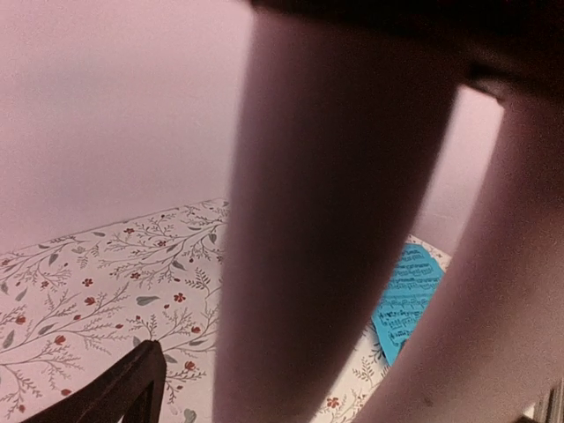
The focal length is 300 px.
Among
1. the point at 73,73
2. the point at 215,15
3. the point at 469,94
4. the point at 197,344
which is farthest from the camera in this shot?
the point at 469,94

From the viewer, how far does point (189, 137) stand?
54.7 cm

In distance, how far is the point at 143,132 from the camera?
47.6 cm

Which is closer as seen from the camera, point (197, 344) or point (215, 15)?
point (197, 344)

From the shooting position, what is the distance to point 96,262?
0.40 meters

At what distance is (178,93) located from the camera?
49.0 centimetres

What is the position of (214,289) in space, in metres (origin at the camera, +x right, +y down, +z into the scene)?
(-0.091, 0.115, 0.405)

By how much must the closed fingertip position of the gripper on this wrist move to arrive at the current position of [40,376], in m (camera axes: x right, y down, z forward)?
(-0.260, 0.132, 0.125)

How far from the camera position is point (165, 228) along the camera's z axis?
0.52 metres

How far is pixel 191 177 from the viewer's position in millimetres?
590

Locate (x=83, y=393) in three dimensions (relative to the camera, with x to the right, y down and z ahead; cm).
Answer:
(-5.1, 4.8, 5.6)

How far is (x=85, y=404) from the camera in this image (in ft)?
0.17

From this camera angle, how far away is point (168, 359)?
290 mm

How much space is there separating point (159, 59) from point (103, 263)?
0.34 metres

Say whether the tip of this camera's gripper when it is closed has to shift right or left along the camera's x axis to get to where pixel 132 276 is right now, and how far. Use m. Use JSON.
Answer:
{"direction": "left", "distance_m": 0.215}

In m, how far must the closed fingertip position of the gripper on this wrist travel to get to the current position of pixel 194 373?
0.24

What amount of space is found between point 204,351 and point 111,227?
1.024ft

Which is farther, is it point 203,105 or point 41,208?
point 203,105

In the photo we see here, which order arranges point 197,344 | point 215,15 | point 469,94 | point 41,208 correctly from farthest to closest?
point 469,94, point 215,15, point 41,208, point 197,344

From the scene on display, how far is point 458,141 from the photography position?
562mm

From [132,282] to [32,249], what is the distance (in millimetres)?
213

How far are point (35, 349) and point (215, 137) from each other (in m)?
0.49

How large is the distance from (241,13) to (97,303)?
0.55 metres

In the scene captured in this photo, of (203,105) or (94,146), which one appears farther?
(203,105)

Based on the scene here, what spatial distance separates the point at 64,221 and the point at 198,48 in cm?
38.8

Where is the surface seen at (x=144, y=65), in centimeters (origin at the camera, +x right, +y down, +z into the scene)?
(-22.4, -23.5, 42.4)

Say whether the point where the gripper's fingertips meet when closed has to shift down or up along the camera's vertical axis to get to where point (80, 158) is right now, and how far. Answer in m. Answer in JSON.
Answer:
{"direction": "up", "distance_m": 0.133}
